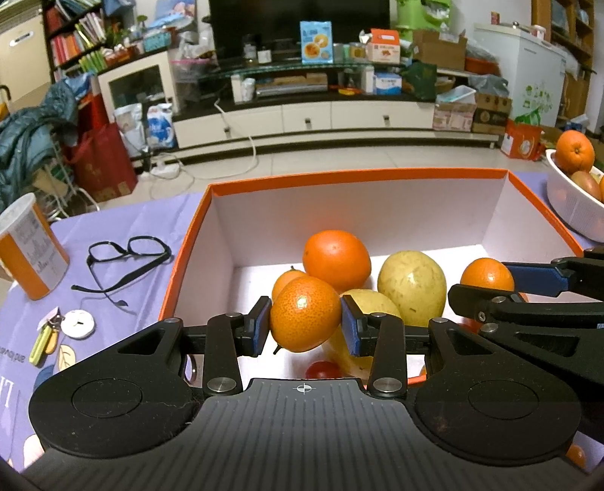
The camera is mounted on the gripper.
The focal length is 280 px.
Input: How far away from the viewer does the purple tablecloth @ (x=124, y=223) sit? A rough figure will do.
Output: 0.4 m.
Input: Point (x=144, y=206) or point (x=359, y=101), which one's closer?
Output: Point (x=144, y=206).
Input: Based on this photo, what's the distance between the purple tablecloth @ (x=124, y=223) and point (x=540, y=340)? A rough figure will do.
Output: 0.5 m.
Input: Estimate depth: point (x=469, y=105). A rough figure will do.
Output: 1.3 m.
